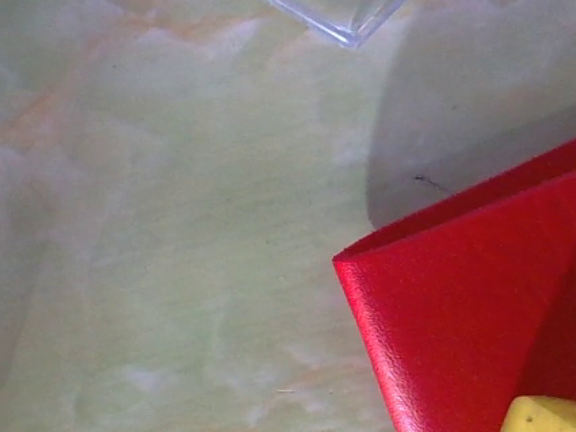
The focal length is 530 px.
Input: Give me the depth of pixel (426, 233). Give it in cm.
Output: I'd say 9.0 cm.
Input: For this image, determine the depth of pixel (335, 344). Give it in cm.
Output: Depth: 10.2 cm.
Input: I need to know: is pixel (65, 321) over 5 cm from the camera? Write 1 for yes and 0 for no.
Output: 1
